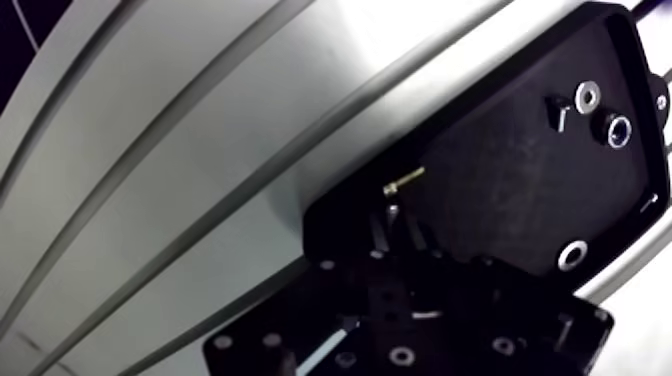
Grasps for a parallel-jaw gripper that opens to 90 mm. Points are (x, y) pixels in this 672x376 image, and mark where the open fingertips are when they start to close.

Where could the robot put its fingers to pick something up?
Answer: [[594, 161], [620, 92]]

